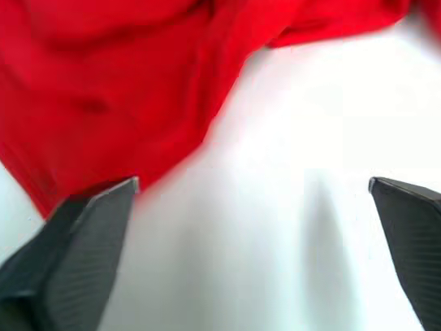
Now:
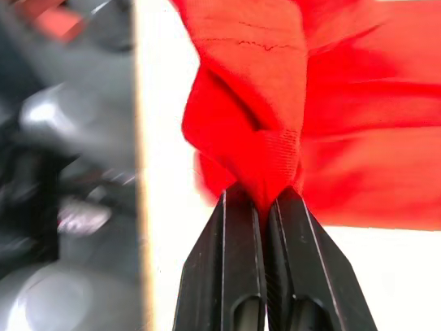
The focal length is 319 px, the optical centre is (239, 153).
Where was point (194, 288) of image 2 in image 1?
on the gripper
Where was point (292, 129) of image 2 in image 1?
moved
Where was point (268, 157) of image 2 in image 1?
moved
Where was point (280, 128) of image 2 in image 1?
moved
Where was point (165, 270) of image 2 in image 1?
out of view
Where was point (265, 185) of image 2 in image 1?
moved
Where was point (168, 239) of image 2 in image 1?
out of view
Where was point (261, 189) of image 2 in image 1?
moved
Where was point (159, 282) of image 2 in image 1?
out of view
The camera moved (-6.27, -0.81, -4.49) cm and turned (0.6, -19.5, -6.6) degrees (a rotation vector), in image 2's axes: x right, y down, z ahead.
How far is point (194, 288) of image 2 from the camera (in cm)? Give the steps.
Same point in image 1: it moves with the camera, so can't triangulate
Depth by eye ≈ 5.9 cm
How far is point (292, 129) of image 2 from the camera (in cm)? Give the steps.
Same point in image 1: it moved, so can't triangulate
Depth by eye ≈ 8.7 cm
